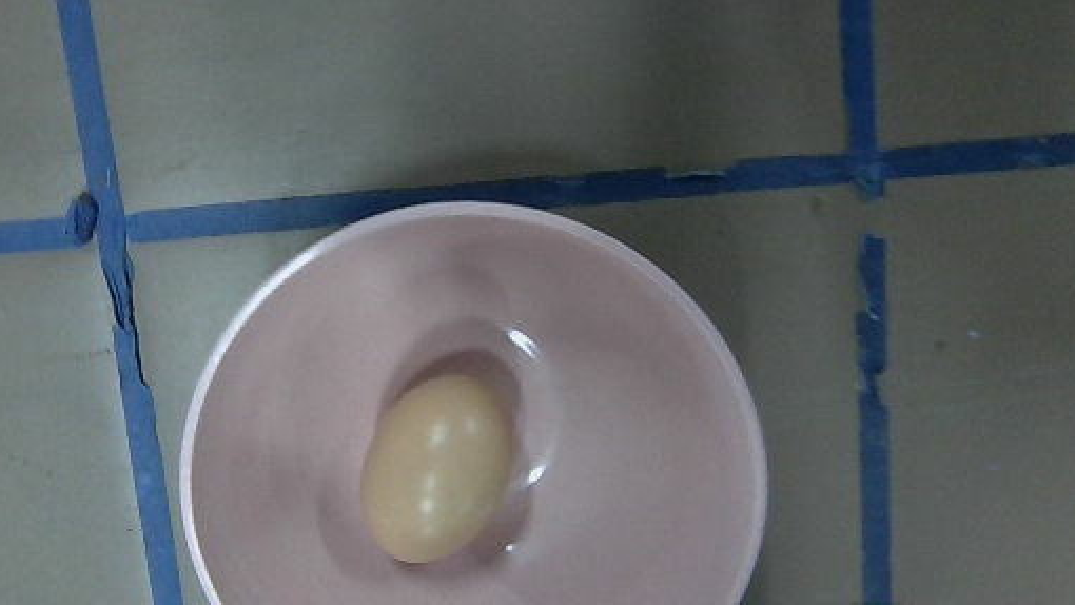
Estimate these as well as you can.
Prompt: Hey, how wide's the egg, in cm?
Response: 4.0 centimetres

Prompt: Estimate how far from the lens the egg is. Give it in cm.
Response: 26.4 centimetres

